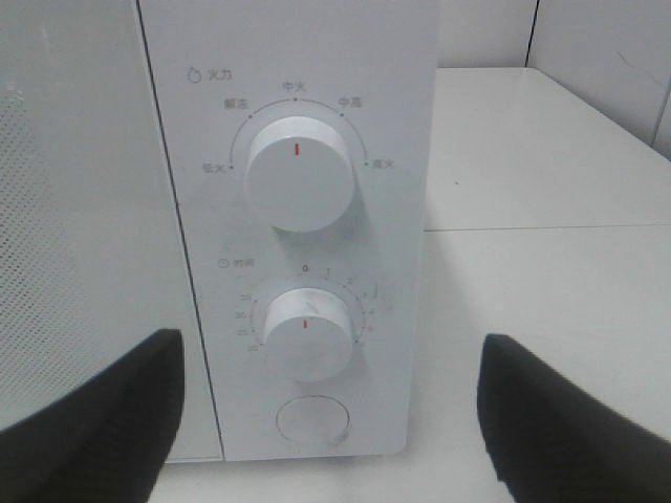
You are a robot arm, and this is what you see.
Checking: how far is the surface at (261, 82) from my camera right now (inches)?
~6.9 in
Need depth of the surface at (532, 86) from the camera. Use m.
~0.895 m
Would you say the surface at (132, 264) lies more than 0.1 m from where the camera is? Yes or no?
yes
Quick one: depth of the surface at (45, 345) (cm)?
~22.5 cm
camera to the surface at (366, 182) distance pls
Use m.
~0.195 m
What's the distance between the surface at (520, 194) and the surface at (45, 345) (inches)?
~18.5 in
